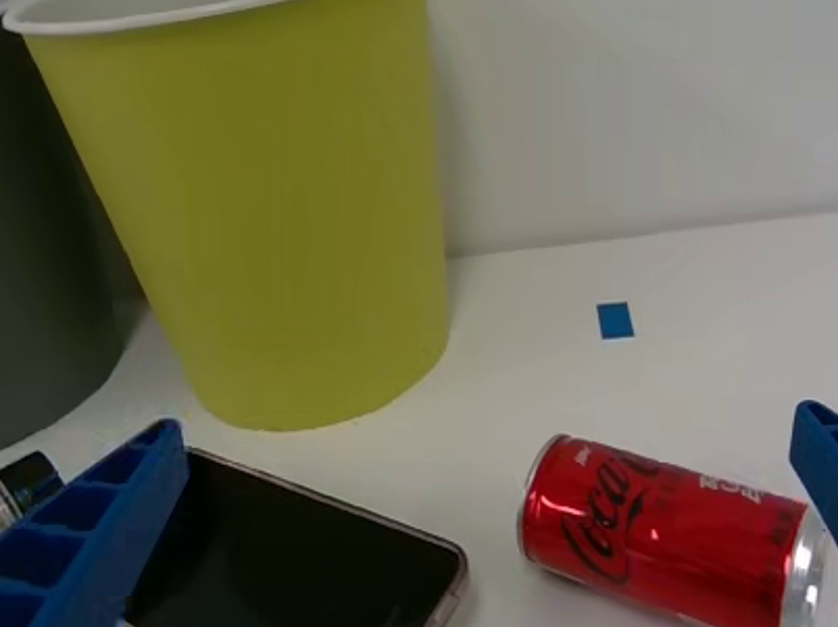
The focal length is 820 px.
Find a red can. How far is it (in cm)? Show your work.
Location: (672, 544)
Endpoints: (526, 493), (817, 590)
Size in pixels = √((817 − 526)² + (590 − 493)²) = 307 px
True size ≈ 10.7 cm
Distance from the camera = focal length × true size ÷ size in pixels = 820 × 10.7 ÷ 307 = 28.6 cm
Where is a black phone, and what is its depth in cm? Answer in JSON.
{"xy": [286, 594], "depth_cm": 29.5}
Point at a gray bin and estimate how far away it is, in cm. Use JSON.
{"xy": [46, 257], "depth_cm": 45.1}
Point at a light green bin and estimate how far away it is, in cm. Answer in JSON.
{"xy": [263, 196], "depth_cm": 37.4}
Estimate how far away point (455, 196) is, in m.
0.574
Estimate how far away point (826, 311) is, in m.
0.473
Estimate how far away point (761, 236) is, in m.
0.560
